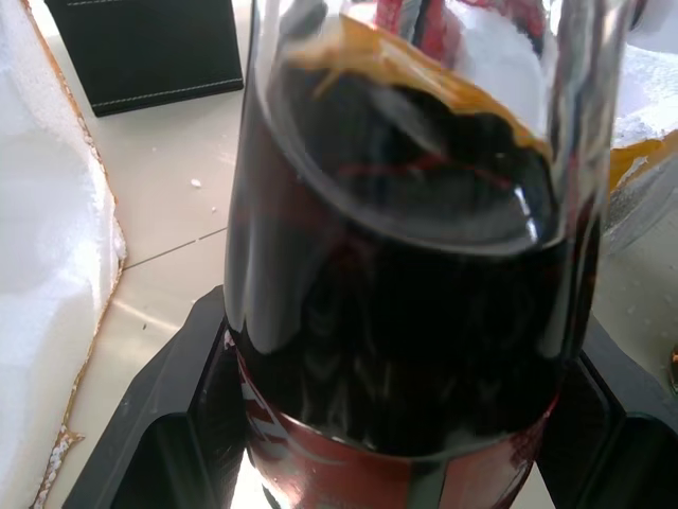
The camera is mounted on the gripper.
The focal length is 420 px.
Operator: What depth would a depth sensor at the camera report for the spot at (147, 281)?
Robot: The spot at (147, 281) sits 8.4 inches from the camera.
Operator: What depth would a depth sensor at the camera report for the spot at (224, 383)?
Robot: The spot at (224, 383) sits 2.6 inches from the camera.
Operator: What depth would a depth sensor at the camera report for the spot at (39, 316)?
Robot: The spot at (39, 316) sits 6.3 inches from the camera.
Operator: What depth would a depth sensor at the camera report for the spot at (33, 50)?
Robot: The spot at (33, 50) sits 6.4 inches from the camera.
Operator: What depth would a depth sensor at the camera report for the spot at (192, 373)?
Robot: The spot at (192, 373) sits 2.5 inches from the camera.
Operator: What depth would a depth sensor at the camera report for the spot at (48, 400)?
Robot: The spot at (48, 400) sits 6.0 inches from the camera.
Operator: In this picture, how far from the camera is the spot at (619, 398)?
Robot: The spot at (619, 398) lies at roughly 2.3 inches from the camera.
